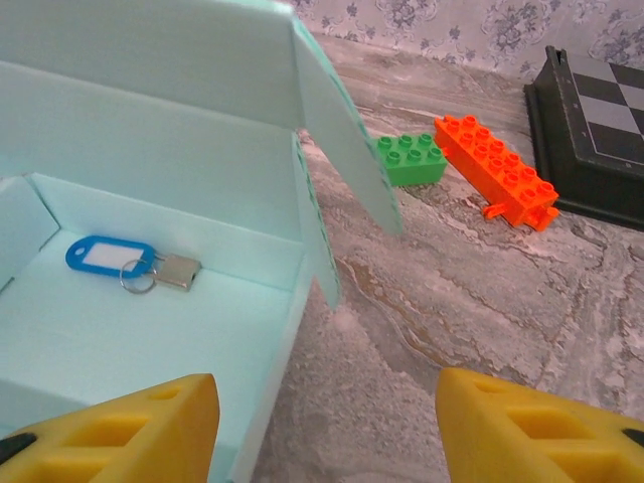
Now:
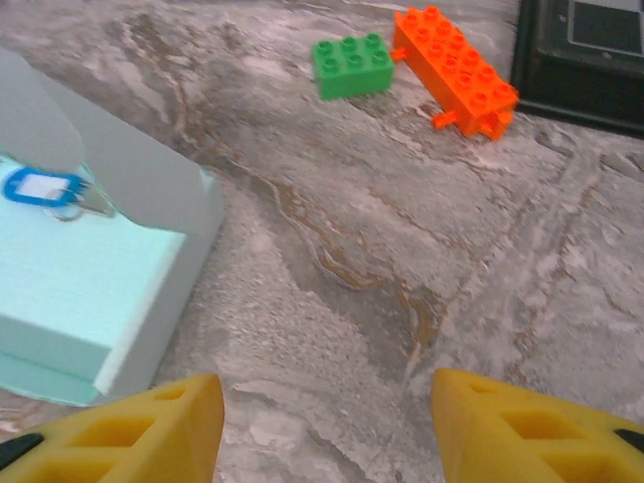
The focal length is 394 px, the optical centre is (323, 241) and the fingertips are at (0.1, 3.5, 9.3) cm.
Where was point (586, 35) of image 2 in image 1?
[604, 148]
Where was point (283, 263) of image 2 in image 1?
[370, 342]
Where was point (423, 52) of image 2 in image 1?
[469, 152]
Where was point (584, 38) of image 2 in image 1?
[605, 150]
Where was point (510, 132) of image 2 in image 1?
[550, 224]
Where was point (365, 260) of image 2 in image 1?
[450, 340]
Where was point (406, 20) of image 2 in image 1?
[450, 125]
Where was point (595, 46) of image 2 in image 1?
[616, 157]
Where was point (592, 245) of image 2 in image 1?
out of view
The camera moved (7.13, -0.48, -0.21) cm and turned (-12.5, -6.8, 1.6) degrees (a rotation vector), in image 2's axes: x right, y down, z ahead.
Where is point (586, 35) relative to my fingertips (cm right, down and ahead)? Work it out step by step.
Match in image 1: (604, 148)
Lens distortion: small
Without the rotation = (604, 148) rotated by (12.5, 6.8, -1.6) degrees = (708, 24)
Shift in x = 708 − 586 = 122 px
Pixels from centre = 708 − 323 = 385 px
Depth = (focal length × move right − pixels from centre × move ahead) ÷ shift = (394 × 7.13 − 385 × (-0.21)) ÷ 122 = (2809.22 − (-80.85)) ÷ 122 = 2890.07 ÷ 122 = 23.7 cm
Right of the camera ≈ 16.0 cm
Down from the camera ≈ -12.6 cm
Offset = (right, down, depth) − fingertips = (16.0, -12.6, 23.7) − (0.1, 3.5, 9.3) = (15.9, -16.1, 14.4) cm
Would closing now pinch that exact spot? no
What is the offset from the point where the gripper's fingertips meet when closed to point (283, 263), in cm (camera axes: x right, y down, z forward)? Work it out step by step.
Match in image 1: (370, 342)
Lens distortion: small
Without the rotation = (370, 342) rotated by (12.5, 6.8, -1.6) degrees = (418, 253)
Shift in x = 418 − 283 = 135 px
Pixels from centre = 418 − 323 = 95 px
Depth = (focal length × move right − pixels from centre × move ahead) ÷ shift = (394 × 7.13 − 95 × (-0.21)) ÷ 135 = (2809.22 − (-19.95)) ÷ 135 = 2829.17 ÷ 135 = 21.0 cm
Right of the camera = (x − centre x) × depth ÷ focal length = (283 − 323) × 21.0 ÷ 394 = -2.1 cm
Down from the camera = (y − centre y) × depth ÷ focal length = (263 − 241) × 21.0 ÷ 394 = 1.2 cm
Offset = (right, down, depth) − fingertips = (-2.1, 1.2, 21.0) − (0.1, 3.5, 9.3) = (-2.2, -2.3, 11.7) cm
Would closing now pinch that exact spot? no
